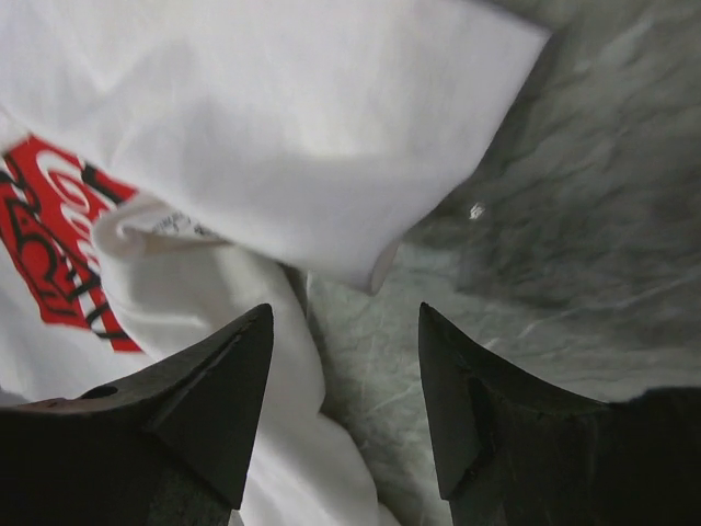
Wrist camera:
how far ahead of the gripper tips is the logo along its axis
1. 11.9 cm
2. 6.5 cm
1. 11.9 cm
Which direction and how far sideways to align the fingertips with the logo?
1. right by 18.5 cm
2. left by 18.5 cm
2. left by 18.5 cm
